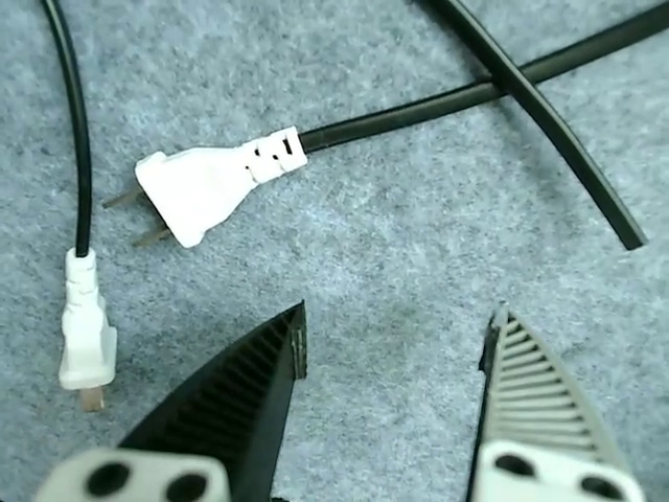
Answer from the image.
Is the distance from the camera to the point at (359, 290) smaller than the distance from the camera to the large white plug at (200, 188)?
No
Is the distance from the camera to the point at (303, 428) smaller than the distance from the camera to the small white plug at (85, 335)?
No
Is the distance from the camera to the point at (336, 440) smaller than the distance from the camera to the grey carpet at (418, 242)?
No
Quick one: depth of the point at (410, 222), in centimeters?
13 cm
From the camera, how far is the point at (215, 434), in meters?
0.08 m
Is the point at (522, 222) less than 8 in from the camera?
Yes
